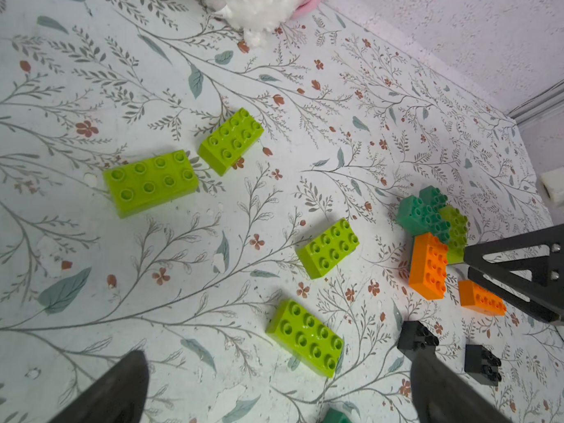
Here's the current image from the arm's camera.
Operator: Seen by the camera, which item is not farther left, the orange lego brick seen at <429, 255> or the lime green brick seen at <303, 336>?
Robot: The orange lego brick
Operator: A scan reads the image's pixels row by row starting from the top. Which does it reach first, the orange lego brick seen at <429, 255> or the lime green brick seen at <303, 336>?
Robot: The orange lego brick
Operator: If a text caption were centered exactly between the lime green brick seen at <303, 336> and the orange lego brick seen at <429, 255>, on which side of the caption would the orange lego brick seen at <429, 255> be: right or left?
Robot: Right
